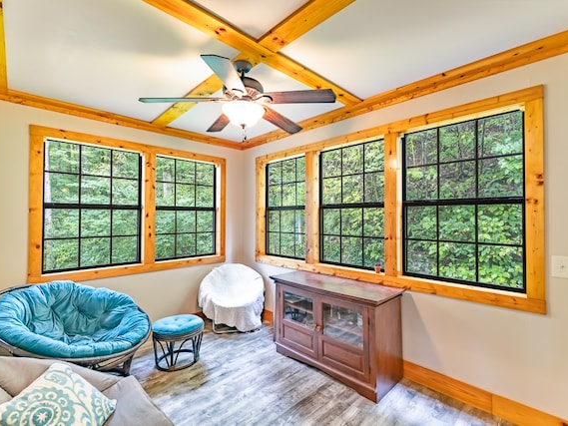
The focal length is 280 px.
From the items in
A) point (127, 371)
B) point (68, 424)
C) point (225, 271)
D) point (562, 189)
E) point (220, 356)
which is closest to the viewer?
point (68, 424)

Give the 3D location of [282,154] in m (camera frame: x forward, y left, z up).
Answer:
(4.00, 0.02, 0.84)

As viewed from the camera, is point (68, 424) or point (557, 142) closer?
point (68, 424)

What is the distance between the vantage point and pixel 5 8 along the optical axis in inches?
65.1

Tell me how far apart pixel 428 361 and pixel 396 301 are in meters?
0.57

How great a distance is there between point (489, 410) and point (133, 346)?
9.29ft

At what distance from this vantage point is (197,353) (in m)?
2.93

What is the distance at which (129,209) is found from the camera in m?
3.61

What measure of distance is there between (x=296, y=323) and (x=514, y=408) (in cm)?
188

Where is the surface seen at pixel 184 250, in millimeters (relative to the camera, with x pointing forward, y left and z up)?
(4103, 1448, -553)

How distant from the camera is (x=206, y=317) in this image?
404 cm

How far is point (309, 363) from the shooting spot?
111 inches

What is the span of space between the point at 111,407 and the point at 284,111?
2.94m

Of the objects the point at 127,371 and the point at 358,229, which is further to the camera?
the point at 358,229

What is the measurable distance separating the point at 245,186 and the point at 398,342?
317cm

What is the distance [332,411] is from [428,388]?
3.10ft

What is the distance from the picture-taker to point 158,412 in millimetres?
1438

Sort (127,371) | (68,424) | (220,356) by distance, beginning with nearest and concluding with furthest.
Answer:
(68,424) → (127,371) → (220,356)

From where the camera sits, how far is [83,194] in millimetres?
3334

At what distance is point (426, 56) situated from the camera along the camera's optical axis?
207 centimetres

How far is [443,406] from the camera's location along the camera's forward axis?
86.6 inches

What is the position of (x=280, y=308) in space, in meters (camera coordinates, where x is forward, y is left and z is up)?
(3.23, 0.04, -1.11)

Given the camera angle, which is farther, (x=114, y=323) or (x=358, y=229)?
(x=358, y=229)
